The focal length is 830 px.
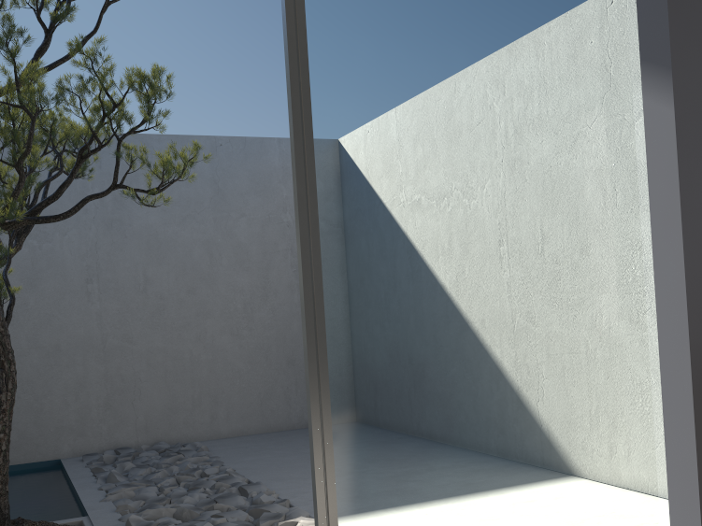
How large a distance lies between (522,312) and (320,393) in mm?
519

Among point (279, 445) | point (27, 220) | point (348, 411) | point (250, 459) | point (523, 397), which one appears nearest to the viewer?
point (348, 411)

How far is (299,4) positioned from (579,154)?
737mm

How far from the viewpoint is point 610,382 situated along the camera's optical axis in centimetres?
193

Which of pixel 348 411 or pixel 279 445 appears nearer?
pixel 348 411

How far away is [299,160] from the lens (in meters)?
1.65

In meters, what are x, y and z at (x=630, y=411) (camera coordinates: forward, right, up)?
(1.95, 0.67, -0.36)

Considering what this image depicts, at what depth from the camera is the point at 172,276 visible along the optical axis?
7401mm

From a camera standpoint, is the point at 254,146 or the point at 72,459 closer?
the point at 72,459

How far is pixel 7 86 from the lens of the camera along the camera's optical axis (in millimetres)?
3315

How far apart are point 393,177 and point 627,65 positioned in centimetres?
71

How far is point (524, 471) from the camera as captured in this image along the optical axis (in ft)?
5.97

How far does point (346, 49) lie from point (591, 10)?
2.16 feet

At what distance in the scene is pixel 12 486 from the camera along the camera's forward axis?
20.0 ft

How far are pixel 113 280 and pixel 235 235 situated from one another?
3.79 feet

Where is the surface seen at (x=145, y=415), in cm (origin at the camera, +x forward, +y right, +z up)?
(721, -179, -133)

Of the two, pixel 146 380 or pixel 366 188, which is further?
pixel 146 380

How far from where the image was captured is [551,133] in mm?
1914

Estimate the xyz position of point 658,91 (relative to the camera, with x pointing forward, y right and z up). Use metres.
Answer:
(1.96, 0.73, 0.41)

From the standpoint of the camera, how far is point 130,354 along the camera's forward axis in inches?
284

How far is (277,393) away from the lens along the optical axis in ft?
25.2

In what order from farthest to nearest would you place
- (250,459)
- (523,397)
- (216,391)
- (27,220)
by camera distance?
(216,391) → (250,459) → (27,220) → (523,397)

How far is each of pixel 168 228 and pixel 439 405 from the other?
598 cm
